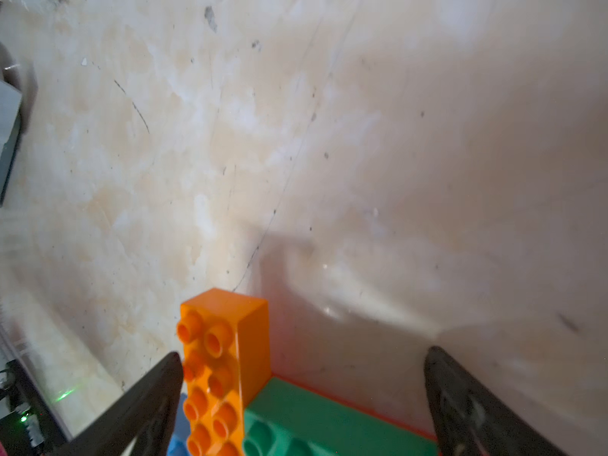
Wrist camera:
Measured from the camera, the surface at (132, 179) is 17.3 centimetres away.
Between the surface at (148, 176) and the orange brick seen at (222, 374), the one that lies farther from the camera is the surface at (148, 176).
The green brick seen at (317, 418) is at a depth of 9.9 centimetres.
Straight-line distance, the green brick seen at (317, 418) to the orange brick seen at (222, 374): 4.0 centimetres.
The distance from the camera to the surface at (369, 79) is 9.5 centimetres.
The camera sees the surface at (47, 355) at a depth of 31.0 centimetres.
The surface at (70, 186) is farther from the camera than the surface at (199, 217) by 7.1 centimetres.
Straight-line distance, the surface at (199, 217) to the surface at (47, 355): 34.1 centimetres.
